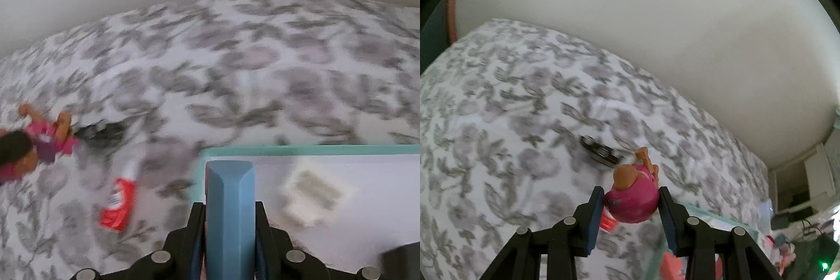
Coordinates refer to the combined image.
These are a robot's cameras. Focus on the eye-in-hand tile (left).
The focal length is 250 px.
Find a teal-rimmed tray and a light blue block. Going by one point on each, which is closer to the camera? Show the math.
Teal-rimmed tray: pixel (341, 147), depth: about 18.8 cm
Light blue block: pixel (230, 223), depth: about 9.0 cm
Compare the depths: 9.0 < 18.8
Closer to the camera: light blue block
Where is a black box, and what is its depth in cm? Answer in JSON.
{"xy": [408, 268], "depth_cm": 11.9}
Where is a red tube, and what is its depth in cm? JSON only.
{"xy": [117, 203], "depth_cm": 21.7}
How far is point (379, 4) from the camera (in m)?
0.295
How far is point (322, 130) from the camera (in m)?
0.228
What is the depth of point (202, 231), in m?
0.100
